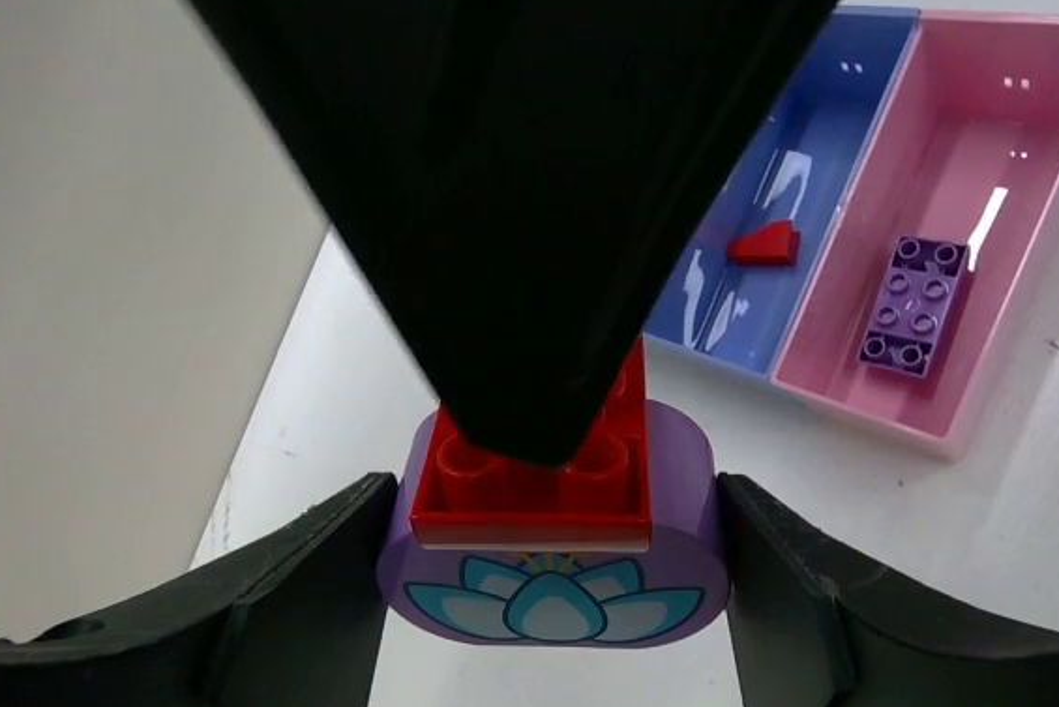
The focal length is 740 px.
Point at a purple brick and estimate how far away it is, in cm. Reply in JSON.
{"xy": [924, 272], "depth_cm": 33.0}
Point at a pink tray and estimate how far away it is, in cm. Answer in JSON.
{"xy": [996, 119], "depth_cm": 34.1}
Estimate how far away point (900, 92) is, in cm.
30.4
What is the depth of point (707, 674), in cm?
37.0
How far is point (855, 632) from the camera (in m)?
0.073
